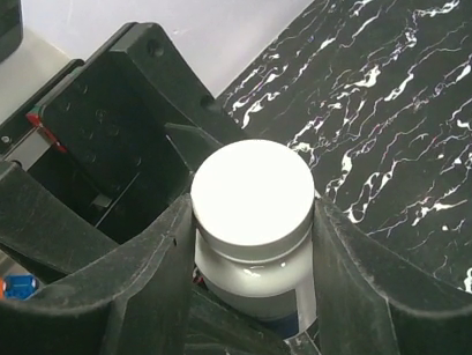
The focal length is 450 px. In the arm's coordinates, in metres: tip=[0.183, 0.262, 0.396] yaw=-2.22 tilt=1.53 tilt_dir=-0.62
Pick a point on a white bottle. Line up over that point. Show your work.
White bottle: at (254, 186)
Going straight down, the gripper lands at: (254, 208)
Error right in the image ≈ 0.006 m
Error up in the image ≈ 0.001 m
Image right, in the arm's axes = (cos(yaw), sin(yaw)) = (cos(-2.22), sin(-2.22)) = (-0.605, -0.797)
Image up, in the arm's axes = (-sin(yaw), cos(yaw)) = (0.797, -0.605)
Move = error right × image right + error up × image up = 0.006 × (-0.605, -0.797) + 0.001 × (0.797, -0.605) = (-0.003, -0.005) m
Goal = tip + move = (0.183, 0.262) + (-0.003, -0.005) = (0.180, 0.257) m
Distance to move = √((-0.003)² + (-0.005)²) = 0.006 m
Already lined up (within 0.02 m)? 0.006 < 0.02, so yes
